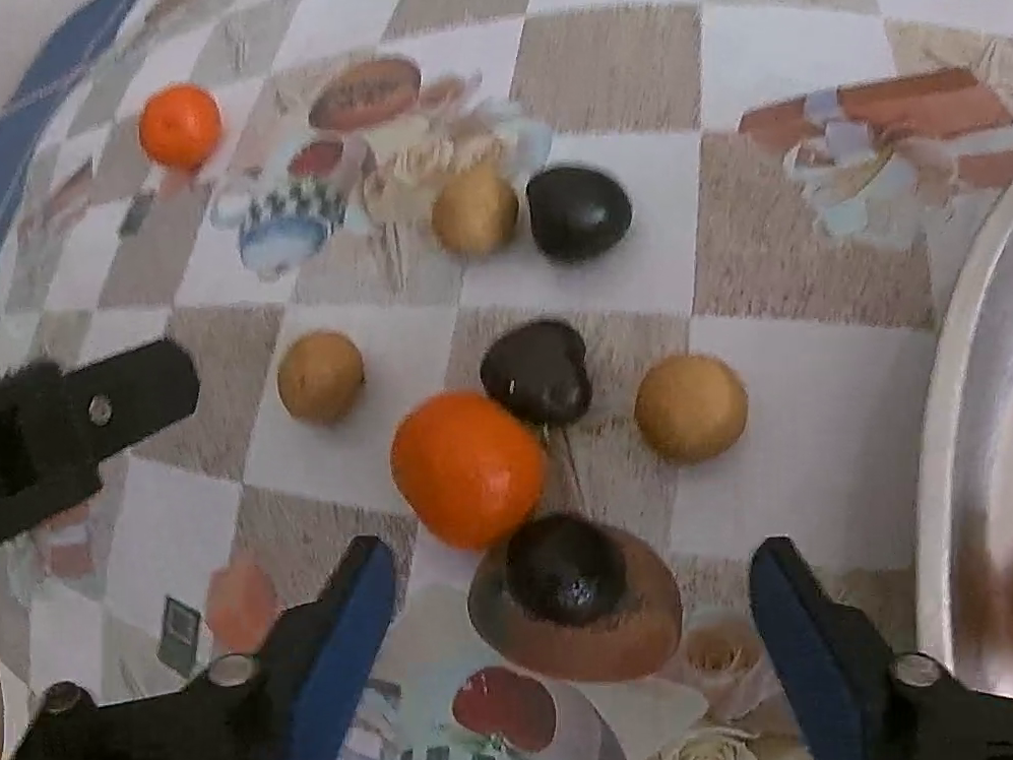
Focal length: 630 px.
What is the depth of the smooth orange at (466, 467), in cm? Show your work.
Real size ≈ 3.5 cm
Edge pixels: (411, 412), (521, 522)
Apparent size = sqrt((521 - 411)^2 + (522 - 412)^2) = 156 px
Distance = focal length * real size / apparent size = 630 * 3.5 / 156 = 14.1 cm
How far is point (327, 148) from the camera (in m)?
0.219
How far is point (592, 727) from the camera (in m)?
0.135
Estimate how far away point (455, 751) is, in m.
0.140
